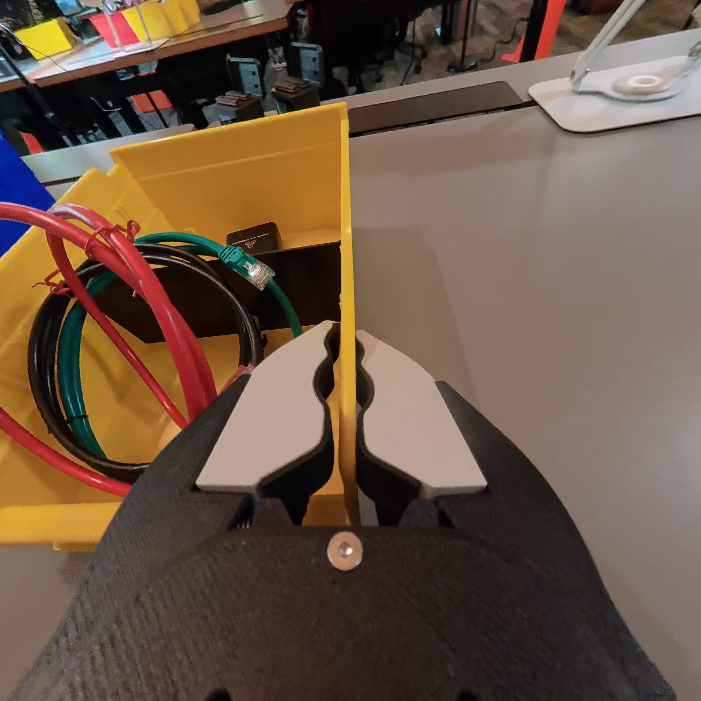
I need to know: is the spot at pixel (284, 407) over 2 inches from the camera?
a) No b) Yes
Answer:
b) Yes
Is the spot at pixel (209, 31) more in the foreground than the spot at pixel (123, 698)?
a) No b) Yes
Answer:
a) No
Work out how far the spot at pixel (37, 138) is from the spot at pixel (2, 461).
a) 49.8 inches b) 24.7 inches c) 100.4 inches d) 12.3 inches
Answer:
c) 100.4 inches
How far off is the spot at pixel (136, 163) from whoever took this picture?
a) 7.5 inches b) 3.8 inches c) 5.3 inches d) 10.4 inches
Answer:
d) 10.4 inches
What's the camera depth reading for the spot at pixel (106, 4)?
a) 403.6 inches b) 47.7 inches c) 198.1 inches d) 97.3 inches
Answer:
b) 47.7 inches
